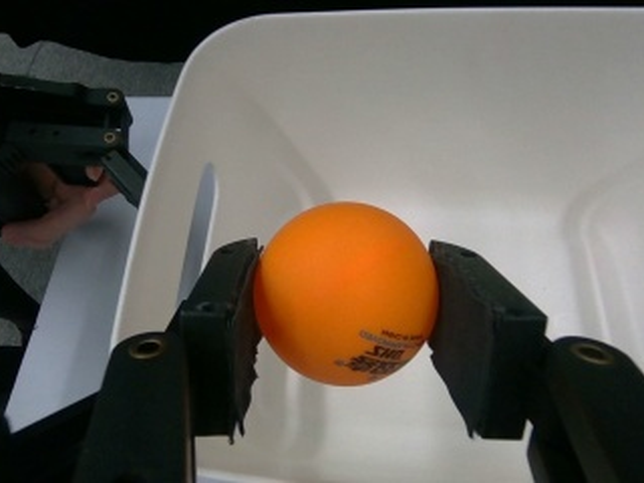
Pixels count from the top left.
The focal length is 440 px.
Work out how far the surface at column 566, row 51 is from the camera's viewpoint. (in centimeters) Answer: 20.6 centimeters
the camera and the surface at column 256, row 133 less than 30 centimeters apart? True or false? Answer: true
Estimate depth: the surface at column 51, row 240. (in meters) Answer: 0.255 meters
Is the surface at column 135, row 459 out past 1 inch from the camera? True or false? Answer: true
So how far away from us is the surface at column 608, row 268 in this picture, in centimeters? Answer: 29.0 centimeters
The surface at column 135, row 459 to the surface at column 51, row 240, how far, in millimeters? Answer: 255 millimeters
